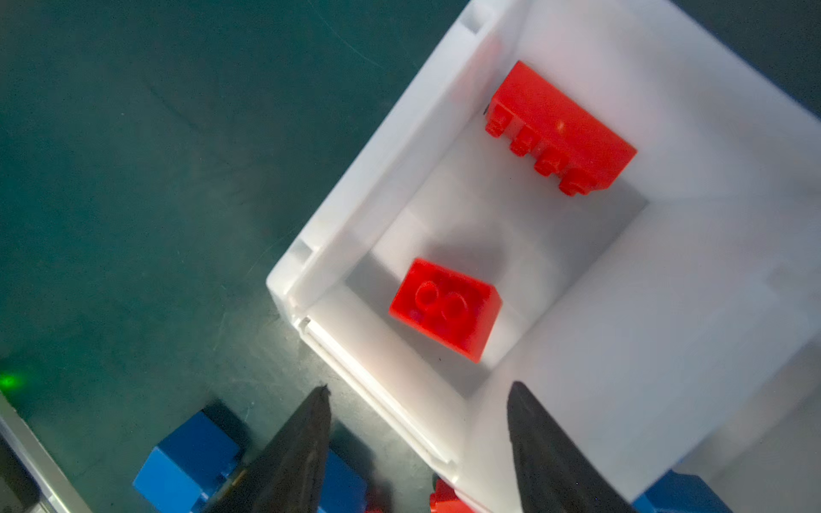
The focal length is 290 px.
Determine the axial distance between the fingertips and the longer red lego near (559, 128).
7.4 cm
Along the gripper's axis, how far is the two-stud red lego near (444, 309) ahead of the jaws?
4.3 cm
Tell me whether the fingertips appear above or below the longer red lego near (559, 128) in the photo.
below
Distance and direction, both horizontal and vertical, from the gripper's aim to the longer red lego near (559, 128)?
6.8 cm to the right; 7.1 cm up
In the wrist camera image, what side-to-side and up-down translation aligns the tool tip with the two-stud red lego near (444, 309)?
1.6 cm to the right; 0.2 cm up
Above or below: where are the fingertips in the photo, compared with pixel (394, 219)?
below
